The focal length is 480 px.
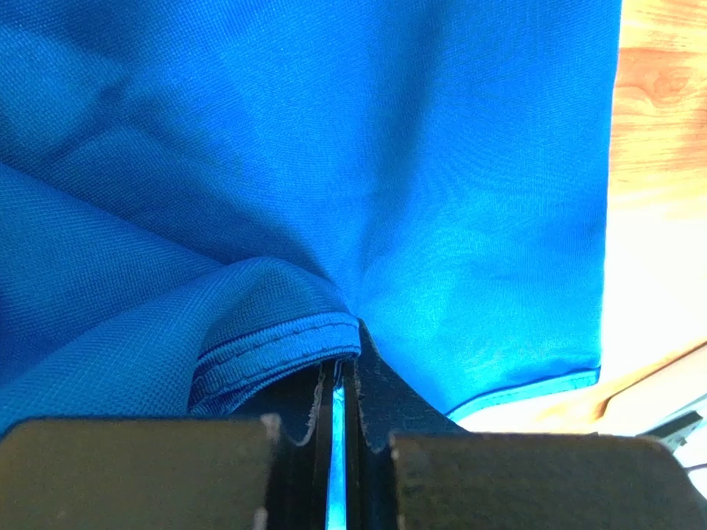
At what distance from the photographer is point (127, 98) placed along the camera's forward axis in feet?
0.303

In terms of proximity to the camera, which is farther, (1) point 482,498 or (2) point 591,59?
(2) point 591,59

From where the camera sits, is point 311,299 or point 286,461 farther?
point 311,299

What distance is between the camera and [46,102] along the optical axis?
0.087m

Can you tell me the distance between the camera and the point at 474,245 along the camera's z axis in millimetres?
164

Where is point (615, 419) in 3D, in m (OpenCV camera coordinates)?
(0.185, 0.110, 0.338)

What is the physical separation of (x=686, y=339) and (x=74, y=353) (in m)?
0.387

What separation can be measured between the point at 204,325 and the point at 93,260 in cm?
2.8

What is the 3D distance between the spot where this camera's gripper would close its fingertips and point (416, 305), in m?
0.033

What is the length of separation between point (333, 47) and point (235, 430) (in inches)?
3.68

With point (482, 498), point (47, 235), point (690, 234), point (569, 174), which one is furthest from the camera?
point (690, 234)

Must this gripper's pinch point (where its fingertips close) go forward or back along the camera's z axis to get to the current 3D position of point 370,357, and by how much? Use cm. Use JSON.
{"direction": "back", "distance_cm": 3.9}

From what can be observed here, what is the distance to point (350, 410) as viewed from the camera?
0.266ft

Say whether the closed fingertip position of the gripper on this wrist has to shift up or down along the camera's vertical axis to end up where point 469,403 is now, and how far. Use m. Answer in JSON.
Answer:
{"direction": "down", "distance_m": 0.043}

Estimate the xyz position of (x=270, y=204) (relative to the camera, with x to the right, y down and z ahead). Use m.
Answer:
(-0.020, -0.015, 0.117)

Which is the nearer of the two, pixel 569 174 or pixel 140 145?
pixel 140 145

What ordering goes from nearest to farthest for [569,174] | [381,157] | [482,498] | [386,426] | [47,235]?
[482,498] → [386,426] → [47,235] → [381,157] → [569,174]

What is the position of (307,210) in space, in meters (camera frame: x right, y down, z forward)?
(-0.012, -0.014, 0.123)

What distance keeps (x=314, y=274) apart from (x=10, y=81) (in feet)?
0.263

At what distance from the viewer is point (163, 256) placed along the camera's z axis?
105 mm

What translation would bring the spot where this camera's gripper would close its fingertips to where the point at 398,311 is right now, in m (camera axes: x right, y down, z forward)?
(0.020, -0.004, 0.016)

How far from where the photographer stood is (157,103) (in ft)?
0.311

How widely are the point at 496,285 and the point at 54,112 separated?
14.9 cm

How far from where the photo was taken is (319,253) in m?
0.132

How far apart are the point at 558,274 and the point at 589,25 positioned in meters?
0.094

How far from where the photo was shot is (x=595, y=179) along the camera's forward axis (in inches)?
6.78

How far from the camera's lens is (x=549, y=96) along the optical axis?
5.54 inches
